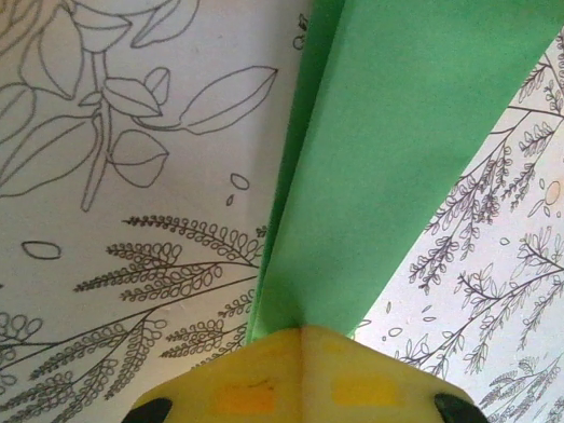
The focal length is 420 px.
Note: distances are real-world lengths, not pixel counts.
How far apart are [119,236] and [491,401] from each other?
0.521ft

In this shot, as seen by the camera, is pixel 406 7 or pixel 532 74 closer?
pixel 406 7

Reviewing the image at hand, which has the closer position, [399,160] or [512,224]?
[399,160]

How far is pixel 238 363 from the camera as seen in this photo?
76 millimetres

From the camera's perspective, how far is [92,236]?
0.230 ft

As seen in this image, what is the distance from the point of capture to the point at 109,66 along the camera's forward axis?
64mm

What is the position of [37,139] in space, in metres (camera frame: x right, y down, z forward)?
(-0.036, -0.011, 0.062)

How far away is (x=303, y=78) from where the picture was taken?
0.266ft

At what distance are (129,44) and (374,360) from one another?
0.066m

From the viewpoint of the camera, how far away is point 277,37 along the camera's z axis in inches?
3.00

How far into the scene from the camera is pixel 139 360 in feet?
0.267

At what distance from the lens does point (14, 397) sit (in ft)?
0.235

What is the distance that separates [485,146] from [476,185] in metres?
0.011

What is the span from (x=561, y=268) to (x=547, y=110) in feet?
0.230

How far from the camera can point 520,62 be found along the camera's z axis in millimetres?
87

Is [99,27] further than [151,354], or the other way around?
[151,354]

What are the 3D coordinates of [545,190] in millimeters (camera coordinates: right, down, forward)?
(90, -7, 140)

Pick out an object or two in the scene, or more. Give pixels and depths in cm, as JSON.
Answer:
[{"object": "green paper", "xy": [421, 119], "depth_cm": 8.4}]
